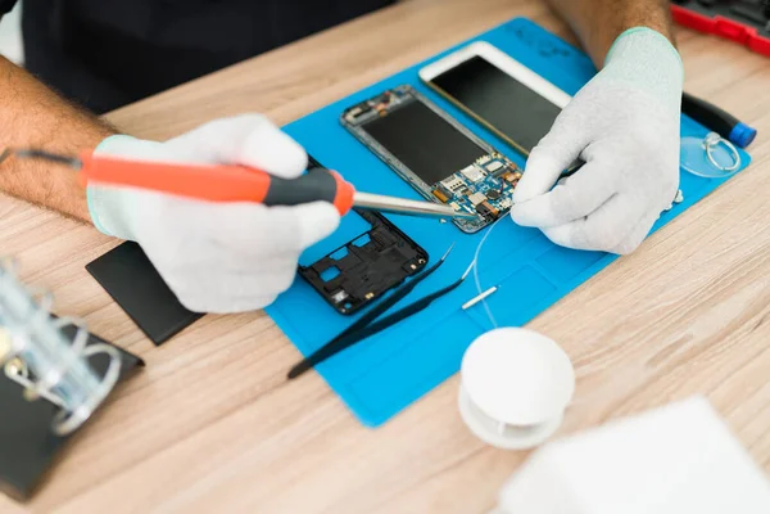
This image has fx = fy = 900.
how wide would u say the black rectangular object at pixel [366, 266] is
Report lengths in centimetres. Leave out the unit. 7
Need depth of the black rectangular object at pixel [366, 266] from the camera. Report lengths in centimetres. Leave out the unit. 60
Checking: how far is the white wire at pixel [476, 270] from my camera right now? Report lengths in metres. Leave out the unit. 0.60
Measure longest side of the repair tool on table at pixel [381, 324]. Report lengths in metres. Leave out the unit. 0.14
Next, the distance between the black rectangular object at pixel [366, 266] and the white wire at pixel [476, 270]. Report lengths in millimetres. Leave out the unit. 74
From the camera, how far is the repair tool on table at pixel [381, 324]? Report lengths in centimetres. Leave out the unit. 57
